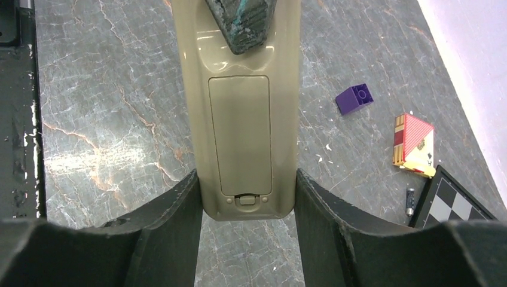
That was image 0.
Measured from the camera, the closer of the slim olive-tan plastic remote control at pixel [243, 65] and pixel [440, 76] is the slim olive-tan plastic remote control at pixel [243, 65].
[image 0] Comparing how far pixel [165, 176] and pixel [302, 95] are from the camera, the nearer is pixel [165, 176].
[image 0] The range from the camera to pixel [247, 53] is 3.8 inches.
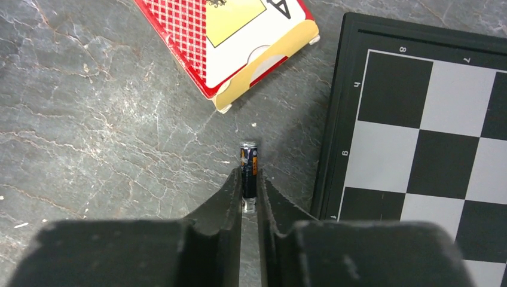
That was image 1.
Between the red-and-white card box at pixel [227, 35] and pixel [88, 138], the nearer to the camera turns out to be the red-and-white card box at pixel [227, 35].
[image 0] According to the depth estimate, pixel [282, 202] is 5.0 inches from the camera.
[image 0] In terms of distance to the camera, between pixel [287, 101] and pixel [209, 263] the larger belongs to pixel [209, 263].
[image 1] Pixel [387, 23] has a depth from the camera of 5.0 inches.
